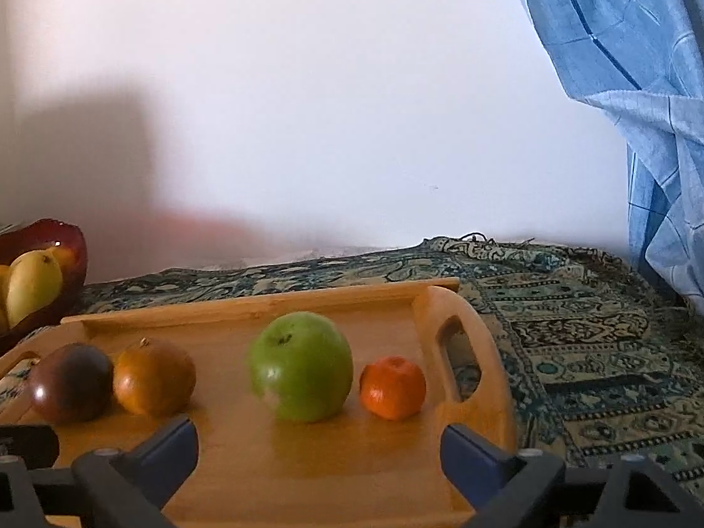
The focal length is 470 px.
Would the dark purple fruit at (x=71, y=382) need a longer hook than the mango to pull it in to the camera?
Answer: no
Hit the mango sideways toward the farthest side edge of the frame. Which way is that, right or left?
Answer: right
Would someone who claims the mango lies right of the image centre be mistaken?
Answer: yes
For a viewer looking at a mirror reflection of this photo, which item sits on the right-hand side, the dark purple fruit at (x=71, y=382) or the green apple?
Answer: the dark purple fruit
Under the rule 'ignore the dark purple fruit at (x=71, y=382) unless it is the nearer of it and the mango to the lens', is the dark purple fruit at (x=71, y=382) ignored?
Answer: no
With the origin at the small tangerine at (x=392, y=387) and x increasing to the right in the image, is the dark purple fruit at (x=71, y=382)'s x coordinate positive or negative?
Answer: negative
